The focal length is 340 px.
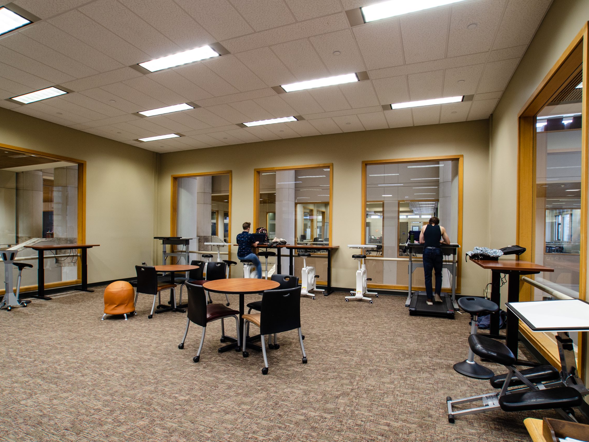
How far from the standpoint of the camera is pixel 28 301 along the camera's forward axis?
619 cm

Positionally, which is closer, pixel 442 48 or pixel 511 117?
pixel 442 48

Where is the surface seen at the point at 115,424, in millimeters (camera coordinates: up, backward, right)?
(-1464, -2423, -1285)

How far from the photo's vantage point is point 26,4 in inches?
134

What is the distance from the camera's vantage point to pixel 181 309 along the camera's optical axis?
225 inches

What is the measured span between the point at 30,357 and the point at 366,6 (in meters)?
5.12

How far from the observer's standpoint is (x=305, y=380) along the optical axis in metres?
3.16

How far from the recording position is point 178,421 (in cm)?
248

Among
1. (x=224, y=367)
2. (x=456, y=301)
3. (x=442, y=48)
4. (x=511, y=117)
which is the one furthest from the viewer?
(x=456, y=301)

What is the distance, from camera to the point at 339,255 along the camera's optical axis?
790 cm

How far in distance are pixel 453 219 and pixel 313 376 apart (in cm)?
539

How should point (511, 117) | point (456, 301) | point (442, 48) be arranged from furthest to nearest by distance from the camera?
1. point (456, 301)
2. point (511, 117)
3. point (442, 48)

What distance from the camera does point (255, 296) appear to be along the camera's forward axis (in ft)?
23.7

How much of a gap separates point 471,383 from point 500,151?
13.8ft

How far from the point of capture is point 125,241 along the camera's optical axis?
885 cm

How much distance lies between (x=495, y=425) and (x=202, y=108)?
20.4 feet

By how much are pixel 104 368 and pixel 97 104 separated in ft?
16.0

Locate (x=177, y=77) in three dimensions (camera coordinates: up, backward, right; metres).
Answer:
(2.15, -5.08, -1.76)

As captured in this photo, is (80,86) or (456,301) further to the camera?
(456,301)

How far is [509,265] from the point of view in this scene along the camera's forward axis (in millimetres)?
3561

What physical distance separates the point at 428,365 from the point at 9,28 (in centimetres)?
595

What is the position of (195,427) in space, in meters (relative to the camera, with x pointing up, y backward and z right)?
(-1.47, -2.41, -0.71)

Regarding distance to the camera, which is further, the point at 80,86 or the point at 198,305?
the point at 80,86
